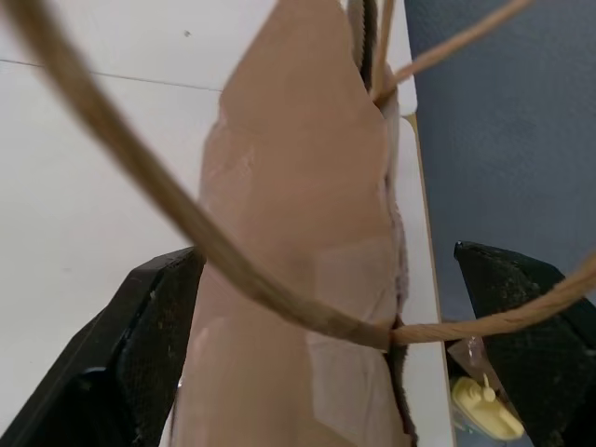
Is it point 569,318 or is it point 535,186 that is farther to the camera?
point 535,186

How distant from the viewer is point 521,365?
7.4 centimetres

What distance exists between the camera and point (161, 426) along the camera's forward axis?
0.07m

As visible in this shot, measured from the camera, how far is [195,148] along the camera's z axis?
250 mm

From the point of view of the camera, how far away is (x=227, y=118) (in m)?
0.21

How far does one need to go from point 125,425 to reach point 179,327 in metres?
0.02

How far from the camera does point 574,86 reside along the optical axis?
1.063 feet

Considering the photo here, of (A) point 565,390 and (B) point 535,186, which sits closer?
(A) point 565,390

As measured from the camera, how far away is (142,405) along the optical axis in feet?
0.21

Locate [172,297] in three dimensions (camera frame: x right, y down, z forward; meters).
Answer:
(-0.026, 0.017, 0.080)

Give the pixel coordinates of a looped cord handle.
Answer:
[233,264]

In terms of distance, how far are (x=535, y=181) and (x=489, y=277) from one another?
1.121ft

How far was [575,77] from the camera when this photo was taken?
12.67 inches

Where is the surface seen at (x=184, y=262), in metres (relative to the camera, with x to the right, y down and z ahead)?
(-0.026, 0.010, 0.088)

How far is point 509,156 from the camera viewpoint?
0.38m

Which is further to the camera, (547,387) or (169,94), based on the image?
(169,94)

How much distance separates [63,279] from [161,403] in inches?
6.74

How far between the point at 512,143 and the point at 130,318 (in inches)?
16.48
